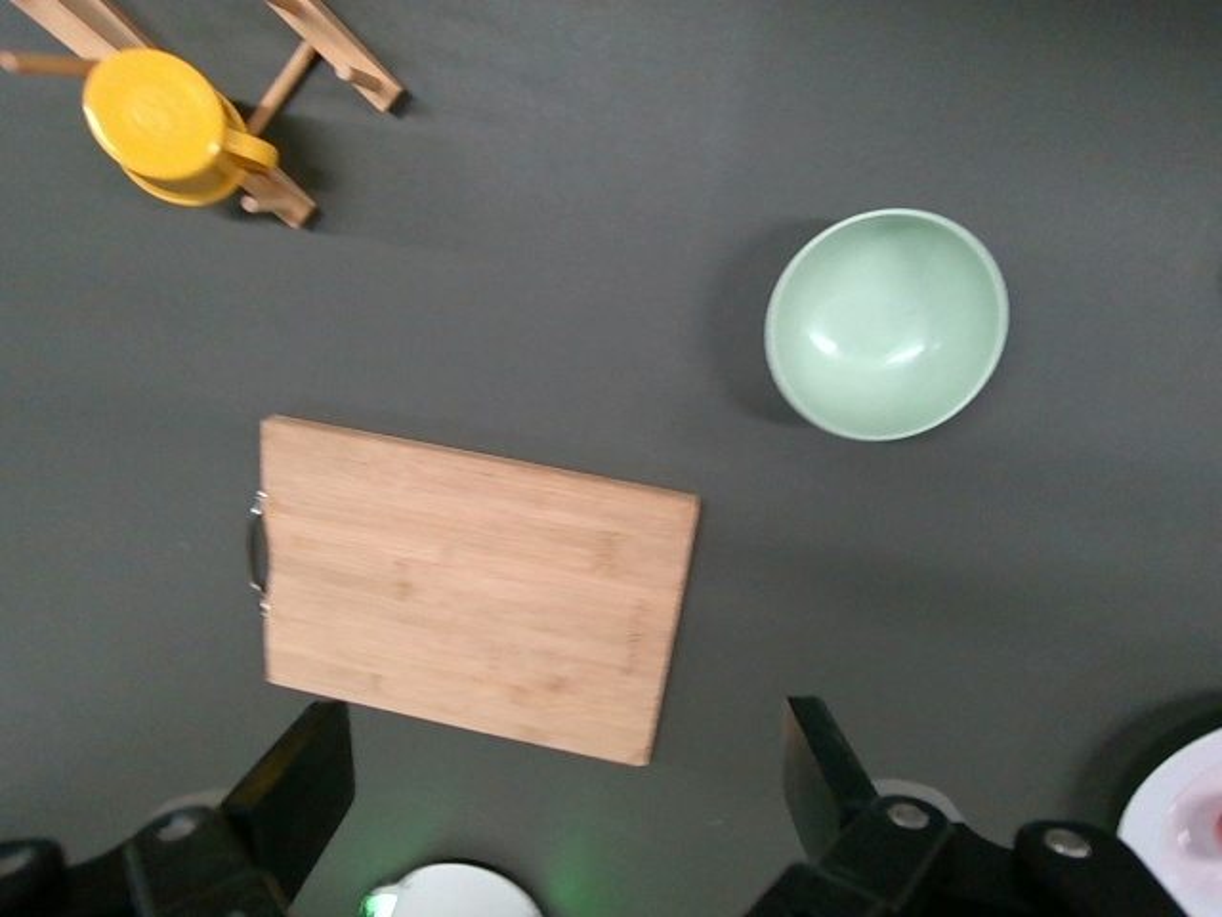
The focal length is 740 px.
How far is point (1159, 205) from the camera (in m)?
0.437
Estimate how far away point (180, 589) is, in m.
0.628
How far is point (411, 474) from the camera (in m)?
0.548
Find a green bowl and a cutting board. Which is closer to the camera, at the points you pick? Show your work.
Green bowl: at (888, 314), depth: about 46.9 cm
Cutting board: at (455, 587), depth: about 57.4 cm
Depths: 46.9 < 57.4
Closer to the camera: green bowl
